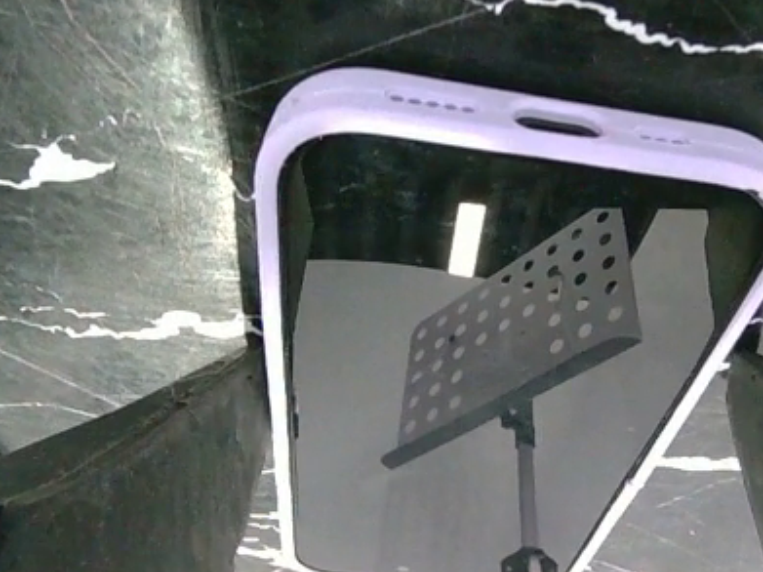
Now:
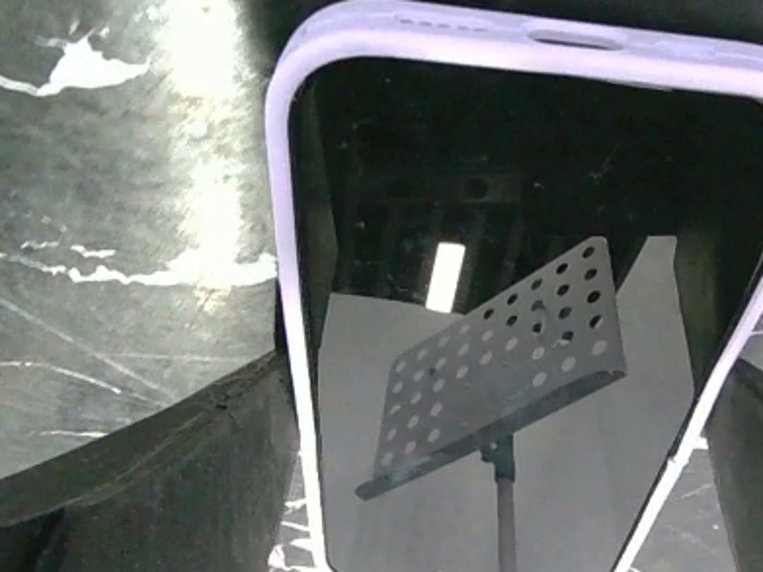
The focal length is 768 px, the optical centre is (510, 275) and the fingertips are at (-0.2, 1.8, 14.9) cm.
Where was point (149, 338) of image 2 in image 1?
[144, 382]
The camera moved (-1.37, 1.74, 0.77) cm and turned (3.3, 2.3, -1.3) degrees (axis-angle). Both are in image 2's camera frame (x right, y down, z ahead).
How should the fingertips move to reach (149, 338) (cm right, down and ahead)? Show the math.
In image 1: (144, 382)
Lens distortion: small
With the camera's turn undone = (144, 382) rotated by (-3.3, -2.3, 1.3) degrees = (99, 421)
Shift in y = 421 - 338 = 83 px
Pixels from centre = 421 - 275 = 146 px
Depth = (focal length * move down - pixels from centre * move ahead) / shift = (768 * 1.74 - 146 * 0.77) / 83 = (1336.32 - 112.42) / 83 = 1223.9 / 83 = 14.7 cm
Right of the camera = (x - centre x) * depth / focal length = (149 - 510) * 14.7 / 768 = -6.9 cm
Down from the camera = (y - centre y) * depth / focal length = (338 - 275) * 14.7 / 768 = 1.2 cm
From the fingertips = (right, down, depth) - fingertips = (-6.9, 1.2, 14.7) - (-0.2, 1.8, 14.9) = (-6.7, -0.6, -0.2) cm
Would closing now pinch that exact spot? no
